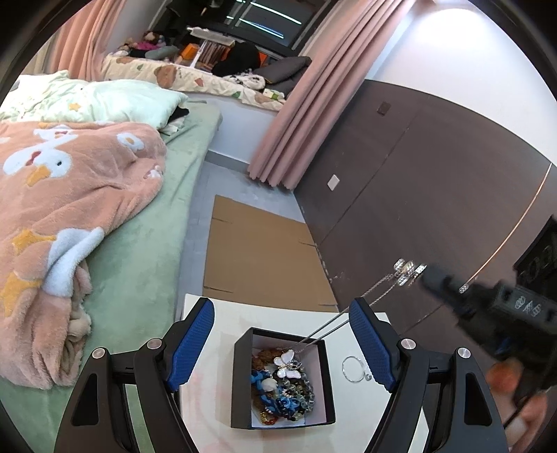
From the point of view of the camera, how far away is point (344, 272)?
109.9 centimetres

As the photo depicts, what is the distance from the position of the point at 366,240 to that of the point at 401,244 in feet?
0.70

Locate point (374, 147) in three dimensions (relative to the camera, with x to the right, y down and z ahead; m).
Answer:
(0.547, -0.549, 1.072)

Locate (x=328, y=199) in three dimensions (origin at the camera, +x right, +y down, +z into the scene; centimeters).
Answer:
(31.9, -28.7, 137.4)

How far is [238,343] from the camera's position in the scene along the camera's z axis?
0.794 ft

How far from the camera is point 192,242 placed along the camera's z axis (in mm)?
922

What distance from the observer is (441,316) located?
0.58 metres

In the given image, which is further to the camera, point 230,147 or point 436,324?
point 230,147

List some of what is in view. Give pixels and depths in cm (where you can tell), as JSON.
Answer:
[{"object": "white table", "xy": [209, 394], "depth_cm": 18.9}, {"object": "black jewelry box", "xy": [240, 383], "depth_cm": 19.0}, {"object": "peach blanket", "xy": [63, 216]}, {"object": "silver ring bracelet", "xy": [355, 369]}, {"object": "green sheet", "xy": [139, 244], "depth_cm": 28.6}, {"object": "dark brown wardrobe wall", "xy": [418, 192], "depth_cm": 78.2}]

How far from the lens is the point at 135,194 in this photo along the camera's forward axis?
32.3cm

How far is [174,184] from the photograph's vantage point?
437 millimetres

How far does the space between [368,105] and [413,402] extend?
1.60 metres

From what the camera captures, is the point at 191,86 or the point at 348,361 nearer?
the point at 348,361

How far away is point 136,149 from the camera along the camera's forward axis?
36.2 centimetres

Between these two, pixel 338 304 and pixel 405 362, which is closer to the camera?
pixel 405 362

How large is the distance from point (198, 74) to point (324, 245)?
144.7 centimetres

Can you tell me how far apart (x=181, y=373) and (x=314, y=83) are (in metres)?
1.54

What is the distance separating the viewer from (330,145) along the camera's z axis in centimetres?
148.4
